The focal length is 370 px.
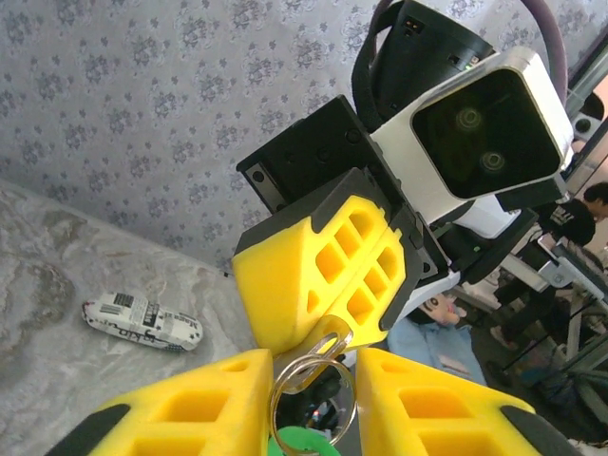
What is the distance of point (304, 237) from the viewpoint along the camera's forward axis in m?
0.113

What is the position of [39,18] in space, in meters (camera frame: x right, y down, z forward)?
(-0.409, -0.319, 0.561)

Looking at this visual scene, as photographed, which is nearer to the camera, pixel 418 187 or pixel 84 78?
pixel 418 187

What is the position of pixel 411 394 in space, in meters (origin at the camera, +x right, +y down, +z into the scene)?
(0.019, 0.031, 0.069)

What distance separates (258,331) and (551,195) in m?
0.119

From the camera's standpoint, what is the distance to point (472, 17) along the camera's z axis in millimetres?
608

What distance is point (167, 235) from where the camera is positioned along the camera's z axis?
2.506 feet

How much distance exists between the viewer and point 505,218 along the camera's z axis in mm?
446

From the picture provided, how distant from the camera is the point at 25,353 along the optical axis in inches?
16.81

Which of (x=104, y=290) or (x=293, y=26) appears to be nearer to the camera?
(x=104, y=290)

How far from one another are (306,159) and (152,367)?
44.9cm

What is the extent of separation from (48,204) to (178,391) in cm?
69.9

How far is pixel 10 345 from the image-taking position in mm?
426

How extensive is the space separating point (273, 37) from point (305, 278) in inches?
23.24

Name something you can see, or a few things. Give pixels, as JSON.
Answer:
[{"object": "wire keyring", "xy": [306, 363]}, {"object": "green plastic tag", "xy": [304, 445]}]

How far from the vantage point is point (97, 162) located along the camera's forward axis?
2.232 ft

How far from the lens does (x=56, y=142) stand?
65.6 centimetres

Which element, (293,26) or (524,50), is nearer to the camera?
(524,50)
